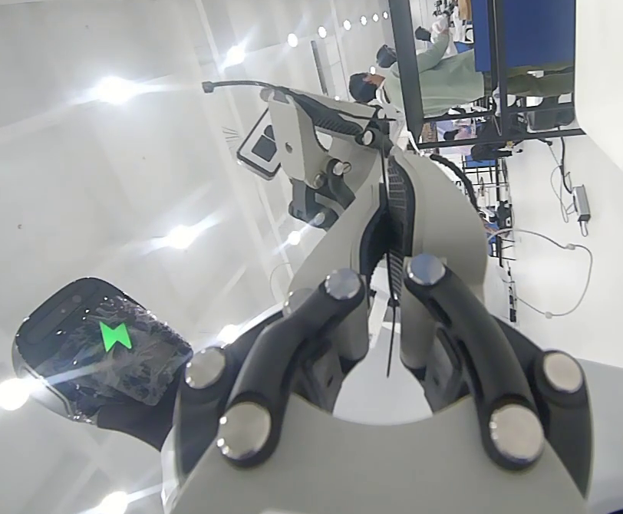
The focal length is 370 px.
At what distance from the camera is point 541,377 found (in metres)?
0.068

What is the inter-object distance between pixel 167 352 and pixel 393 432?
22.92 inches

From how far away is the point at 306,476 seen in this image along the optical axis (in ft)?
0.210

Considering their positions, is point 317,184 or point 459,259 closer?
point 459,259

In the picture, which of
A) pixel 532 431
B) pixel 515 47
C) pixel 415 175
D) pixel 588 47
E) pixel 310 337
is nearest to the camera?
pixel 532 431

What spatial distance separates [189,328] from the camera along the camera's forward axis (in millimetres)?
4636

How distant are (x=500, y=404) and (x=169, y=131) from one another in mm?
4591

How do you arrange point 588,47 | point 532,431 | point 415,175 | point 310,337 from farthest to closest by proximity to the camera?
1. point 588,47
2. point 415,175
3. point 310,337
4. point 532,431

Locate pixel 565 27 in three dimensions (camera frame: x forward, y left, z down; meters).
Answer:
(1.222, -1.067, -0.946)

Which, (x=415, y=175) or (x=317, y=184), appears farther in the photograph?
(x=317, y=184)

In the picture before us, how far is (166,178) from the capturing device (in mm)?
4209

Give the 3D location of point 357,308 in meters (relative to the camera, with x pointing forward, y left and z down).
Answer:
(0.086, -0.012, 0.011)

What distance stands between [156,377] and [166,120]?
13.484 ft

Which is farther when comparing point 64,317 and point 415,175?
point 64,317

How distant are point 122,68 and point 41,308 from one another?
156.00 inches

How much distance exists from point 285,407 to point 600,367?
1.819 ft

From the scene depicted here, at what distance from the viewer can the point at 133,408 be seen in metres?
0.579

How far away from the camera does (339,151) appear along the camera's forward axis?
0.208 m

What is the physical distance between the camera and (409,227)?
0.330ft

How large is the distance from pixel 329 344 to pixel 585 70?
2.235 ft

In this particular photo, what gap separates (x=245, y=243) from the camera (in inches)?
201.30

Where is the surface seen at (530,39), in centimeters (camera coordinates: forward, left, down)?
(131.6, -95.9, -93.5)

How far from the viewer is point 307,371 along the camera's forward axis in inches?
3.21
